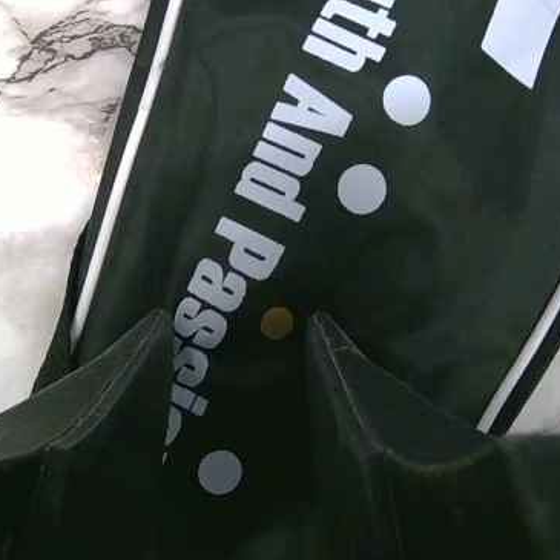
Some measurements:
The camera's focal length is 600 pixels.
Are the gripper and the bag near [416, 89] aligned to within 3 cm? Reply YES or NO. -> NO.
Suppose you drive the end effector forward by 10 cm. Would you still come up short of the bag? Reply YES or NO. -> NO.
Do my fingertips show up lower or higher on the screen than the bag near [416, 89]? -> Lower.
